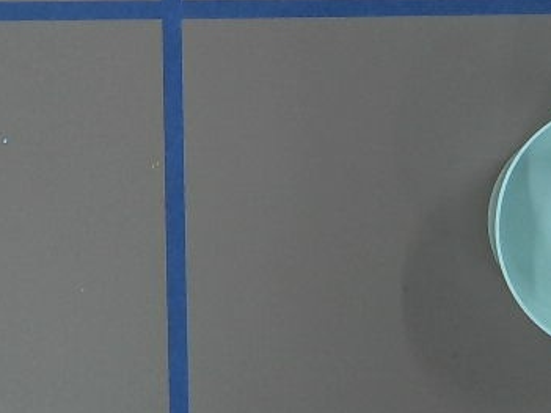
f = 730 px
distance from camera to the spot at pixel (140, 252): 0.379 m.
camera-to-spot at pixel (349, 80) distance: 0.377 m.
depth reading for the spot at pixel (454, 341): 0.389 m.
